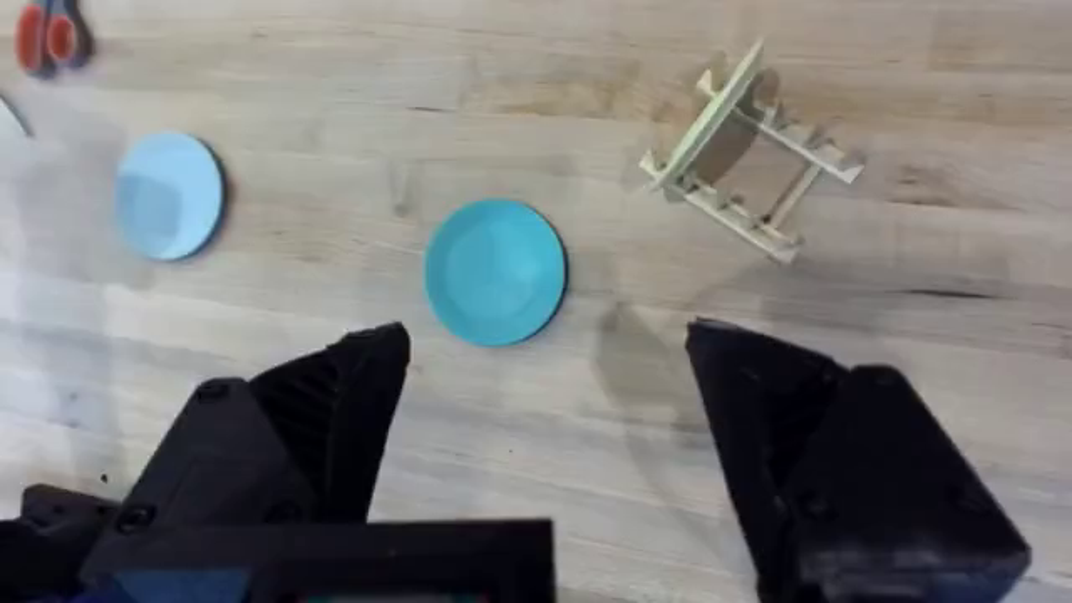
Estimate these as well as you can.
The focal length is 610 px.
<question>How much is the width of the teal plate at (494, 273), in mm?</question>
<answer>116 millimetres</answer>
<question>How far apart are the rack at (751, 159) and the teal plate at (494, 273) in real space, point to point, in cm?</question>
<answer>20.7 centimetres</answer>
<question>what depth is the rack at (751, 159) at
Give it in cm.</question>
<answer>44.0 centimetres</answer>
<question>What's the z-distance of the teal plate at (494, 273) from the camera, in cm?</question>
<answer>48.0 centimetres</answer>
